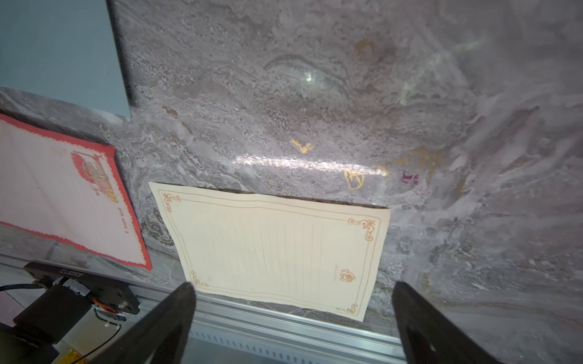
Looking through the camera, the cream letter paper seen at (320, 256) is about 18.7 cm away.
